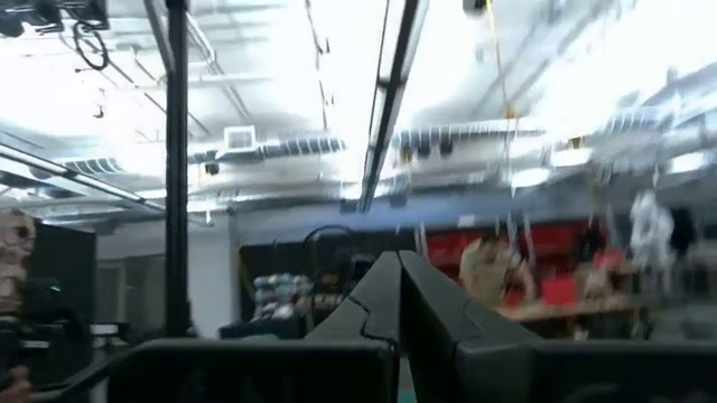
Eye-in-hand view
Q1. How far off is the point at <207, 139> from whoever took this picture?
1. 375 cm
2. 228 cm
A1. 1

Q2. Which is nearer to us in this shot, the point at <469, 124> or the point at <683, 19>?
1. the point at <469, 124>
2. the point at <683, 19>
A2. 2

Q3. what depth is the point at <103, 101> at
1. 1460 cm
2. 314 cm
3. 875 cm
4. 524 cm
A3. 2

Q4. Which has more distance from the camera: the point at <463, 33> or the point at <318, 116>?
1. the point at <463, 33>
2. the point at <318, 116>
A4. 2

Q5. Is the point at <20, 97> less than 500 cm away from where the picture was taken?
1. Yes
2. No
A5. 1

